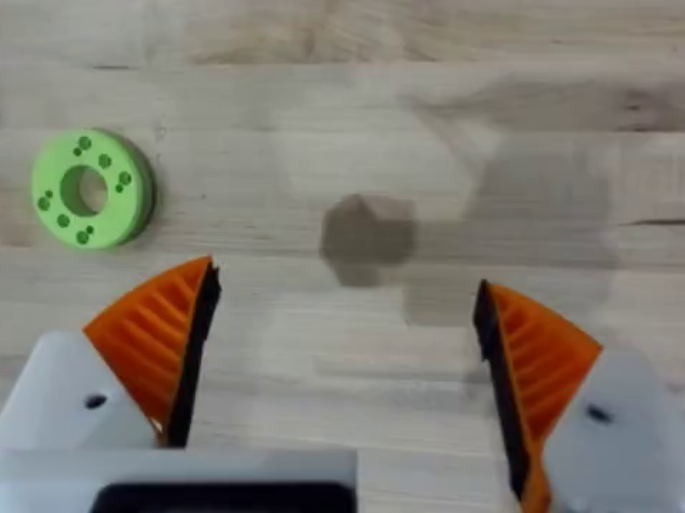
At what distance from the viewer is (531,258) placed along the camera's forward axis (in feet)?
1.198

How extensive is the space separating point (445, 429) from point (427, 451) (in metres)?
0.023

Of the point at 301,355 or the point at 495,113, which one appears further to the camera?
the point at 301,355

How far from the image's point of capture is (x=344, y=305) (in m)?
0.393

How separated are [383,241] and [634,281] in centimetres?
17.6

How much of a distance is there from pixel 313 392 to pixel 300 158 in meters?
0.181

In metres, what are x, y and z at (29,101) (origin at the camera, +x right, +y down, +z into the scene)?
(-0.238, -0.118, 0.398)

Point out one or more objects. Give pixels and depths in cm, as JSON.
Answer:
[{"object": "disc", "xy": [92, 188], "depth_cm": 39.9}]

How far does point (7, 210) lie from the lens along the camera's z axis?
41.8 cm

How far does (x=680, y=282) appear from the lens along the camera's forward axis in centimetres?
35.3

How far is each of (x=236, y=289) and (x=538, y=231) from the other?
22.6 centimetres

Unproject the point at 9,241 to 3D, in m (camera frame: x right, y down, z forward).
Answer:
(-0.268, -0.012, 0.423)

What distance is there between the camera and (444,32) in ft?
1.130

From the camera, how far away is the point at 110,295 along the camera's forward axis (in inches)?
16.50

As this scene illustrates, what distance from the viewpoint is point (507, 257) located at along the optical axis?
36.7 centimetres

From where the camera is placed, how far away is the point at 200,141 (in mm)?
384

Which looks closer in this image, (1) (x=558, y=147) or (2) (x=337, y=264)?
(1) (x=558, y=147)
